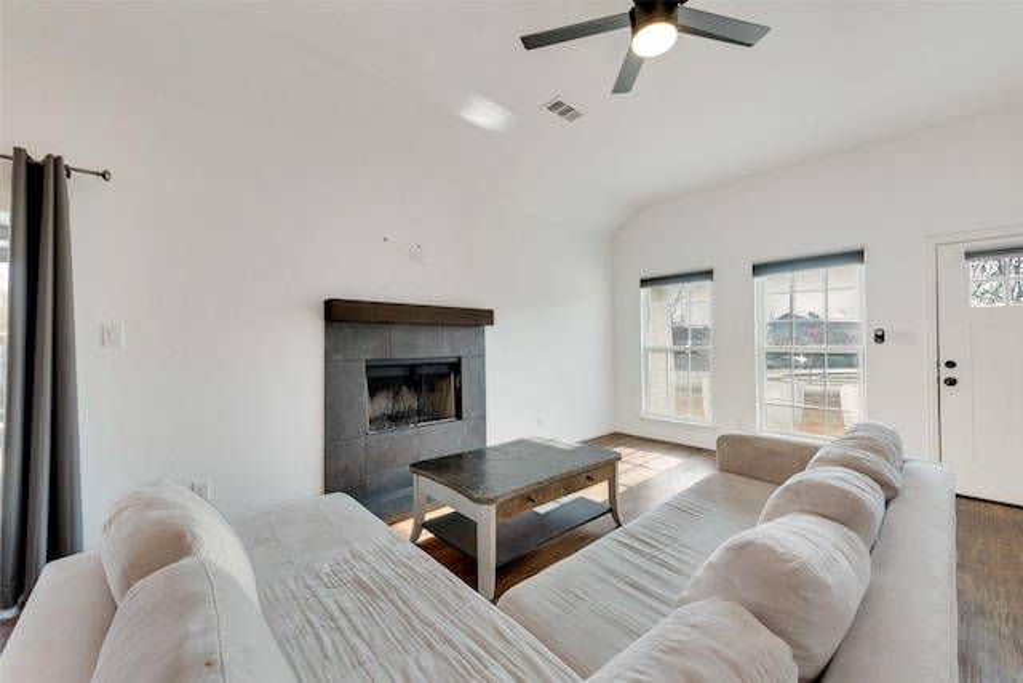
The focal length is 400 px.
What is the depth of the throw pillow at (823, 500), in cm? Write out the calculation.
Edge pixels: (769, 496), (882, 524)
Real size ~ 30.1 cm
Apparent size = sqrt((882 - 769)**2 + (524 - 496)**2) = 116 px
Distance from the camera = focal length * real size / apparent size = 400 * 30.1 / 116 = 103.8 cm
